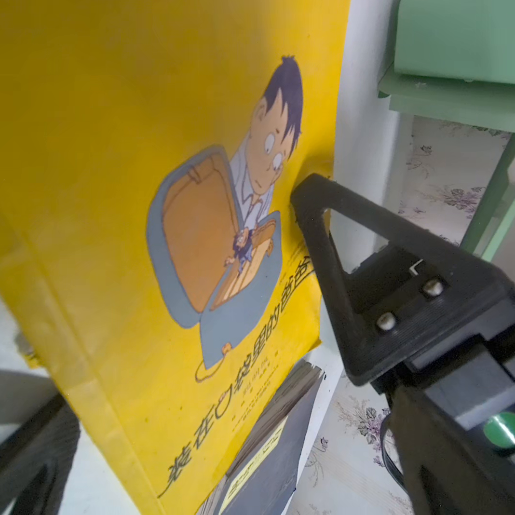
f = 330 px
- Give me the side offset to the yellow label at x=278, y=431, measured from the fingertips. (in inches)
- 1.3 inches right.
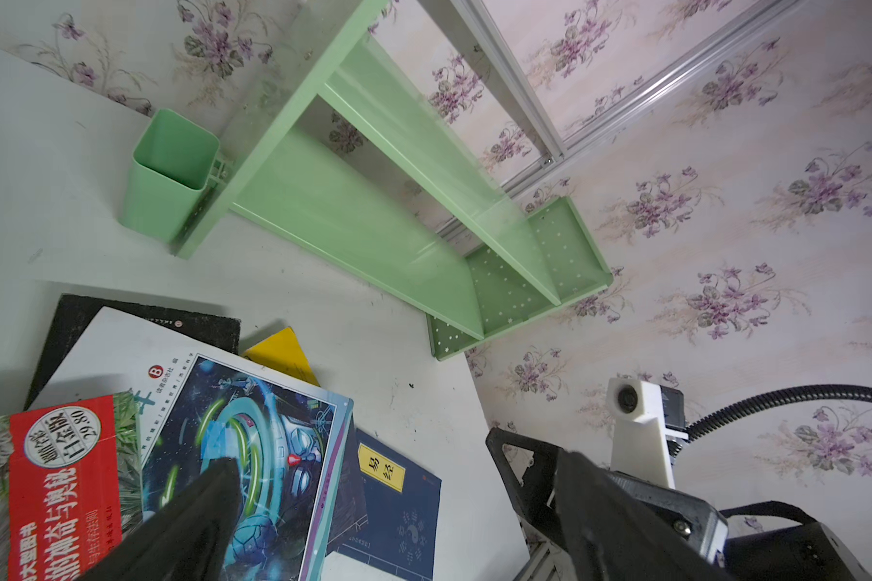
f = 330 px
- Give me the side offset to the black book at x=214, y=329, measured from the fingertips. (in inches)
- 7.9 inches left.
